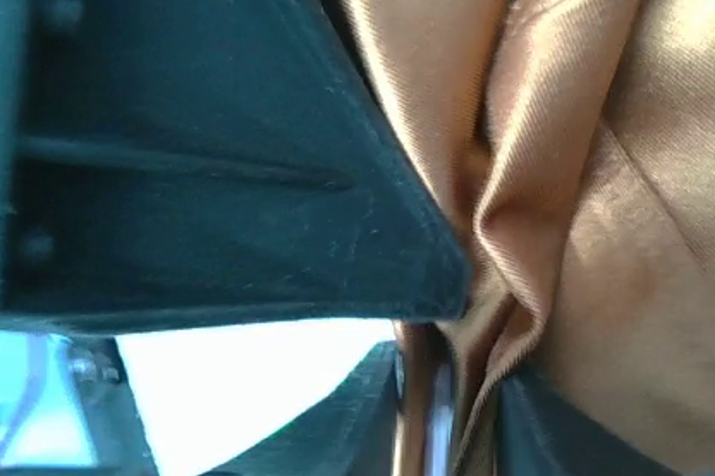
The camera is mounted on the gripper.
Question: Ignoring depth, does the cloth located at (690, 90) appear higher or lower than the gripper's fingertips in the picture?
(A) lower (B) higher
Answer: B

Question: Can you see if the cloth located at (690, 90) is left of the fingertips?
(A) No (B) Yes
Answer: A

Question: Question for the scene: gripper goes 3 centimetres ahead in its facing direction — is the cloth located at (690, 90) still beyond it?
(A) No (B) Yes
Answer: A

